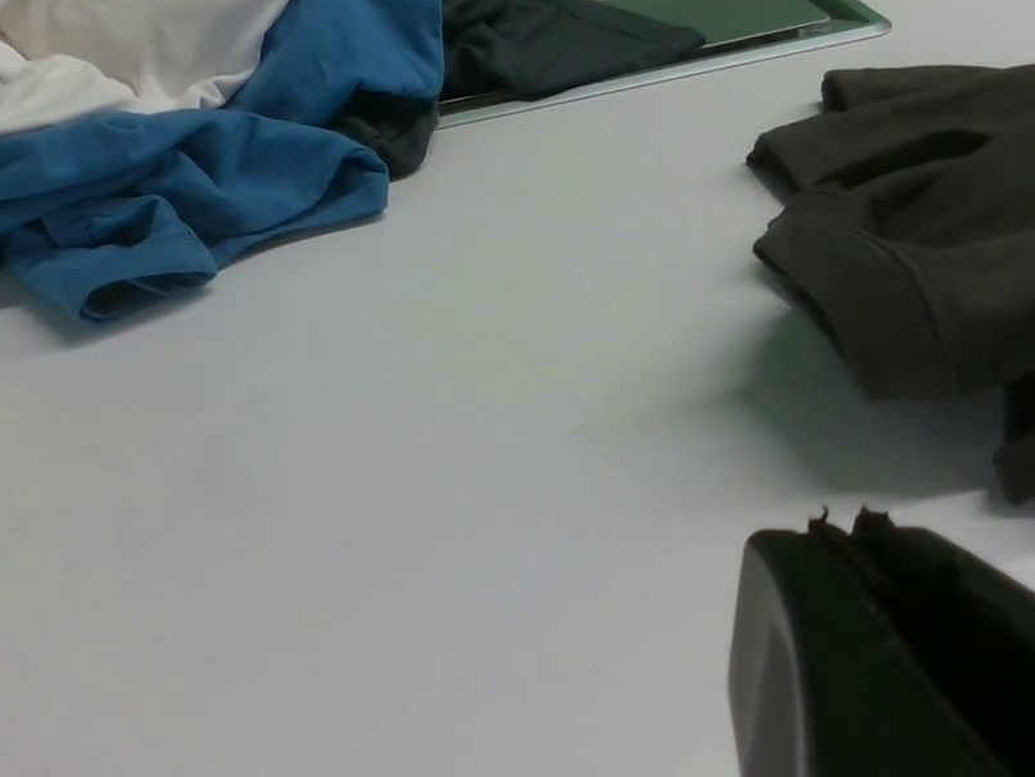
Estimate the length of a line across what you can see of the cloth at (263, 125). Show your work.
True size ≈ 21.0 cm
Edge pixels: (13, 272), (439, 24)
Size in the image = √((439 − 13)² + (272 − 24)²) = 493 px
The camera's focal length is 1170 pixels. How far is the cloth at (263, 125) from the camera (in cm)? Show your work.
Distance = focal length × true size ÷ size in the image = 1170 × 21.0 ÷ 493 = 49.8 cm
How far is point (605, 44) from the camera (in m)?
0.573
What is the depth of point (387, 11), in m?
0.519
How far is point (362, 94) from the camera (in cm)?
50.2
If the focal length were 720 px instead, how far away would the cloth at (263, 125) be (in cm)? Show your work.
Distance = focal length × true size ÷ size in the image = 720 × 21.0 ÷ 493 = 30.7 cm
